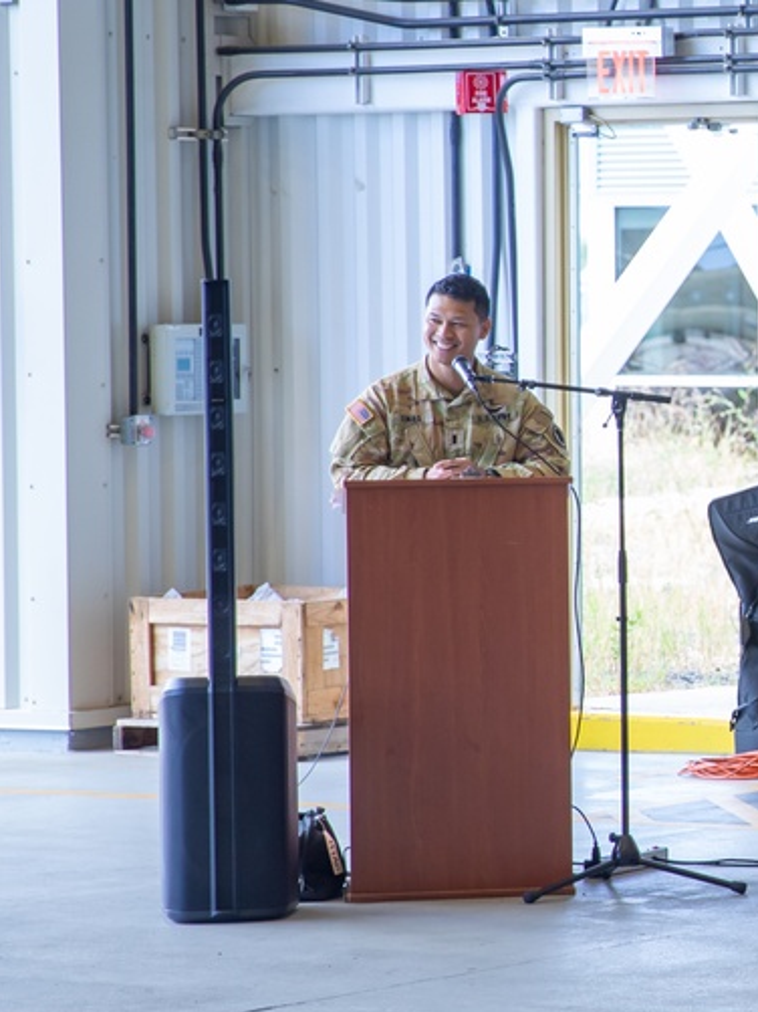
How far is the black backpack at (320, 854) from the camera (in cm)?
1465.4
